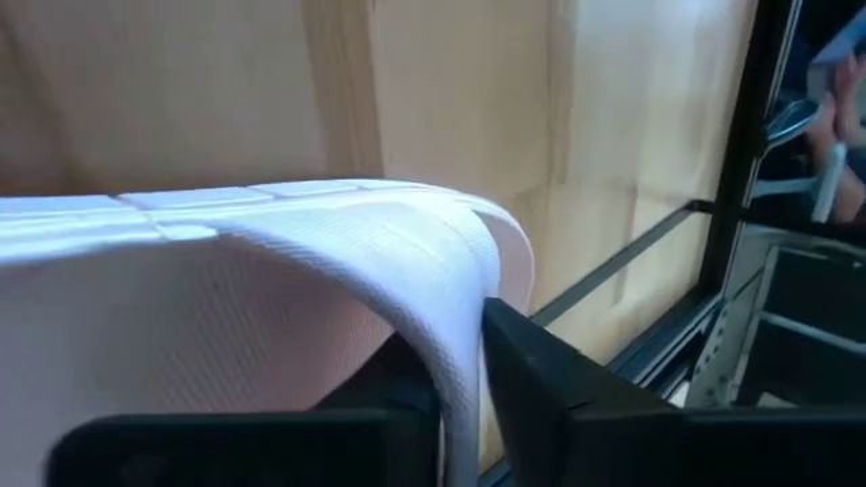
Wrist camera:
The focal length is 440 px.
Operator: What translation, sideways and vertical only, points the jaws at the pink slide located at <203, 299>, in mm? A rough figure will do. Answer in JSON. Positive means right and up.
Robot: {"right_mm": -64, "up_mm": 7}
